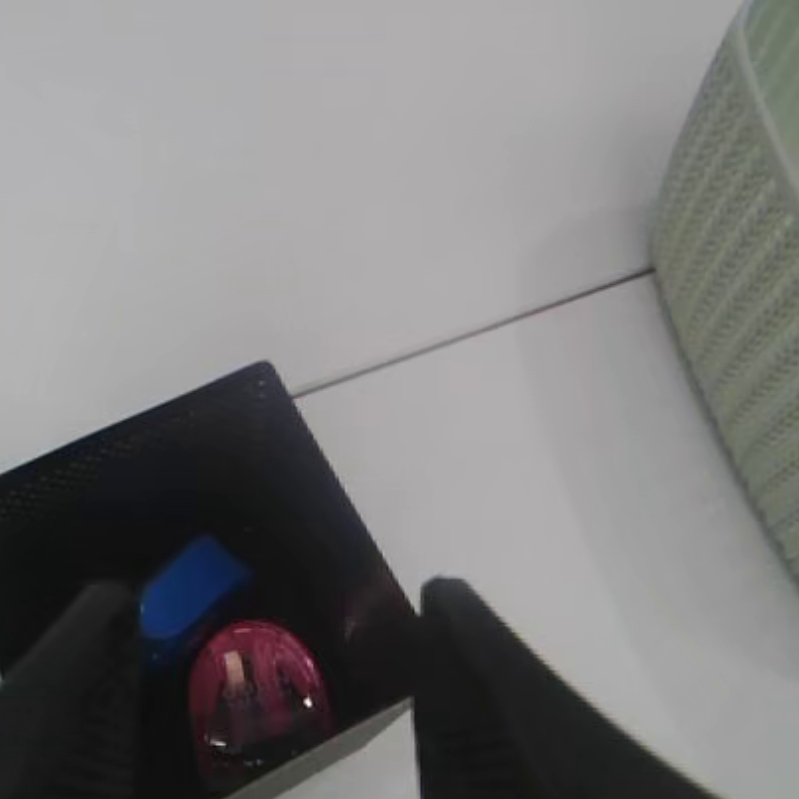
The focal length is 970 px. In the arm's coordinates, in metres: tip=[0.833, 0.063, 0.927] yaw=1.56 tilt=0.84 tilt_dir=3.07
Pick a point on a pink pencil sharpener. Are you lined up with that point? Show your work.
Pink pencil sharpener: at (256, 690)
Going straight down, the gripper lands at: (249, 720)
Gap right in the picture ≈ 0.001 m
Gap up in the picture ≈ 0.005 m
Picture right, in the arm's axes = (cos(yaw), sin(yaw)) = (cos(1.56), sin(1.56)) = (0.011, 1.000)
Picture up, in the arm's axes = (-sin(yaw), cos(yaw)) = (-1.000, 0.011)
Move = gap right · picture right + gap up · picture up = 0.001 · (0.011, 1.000) + 0.005 · (-1.000, 0.011) = (-0.005, 0.001) m
Target = tip + move = (0.833, 0.063) + (-0.005, 0.001) = (0.828, 0.064) m
Length of the move = √((-0.005)² + 0.001²) = 0.005 m
Lined up (within 0.02 m)? 0.005 < 0.02, so yes
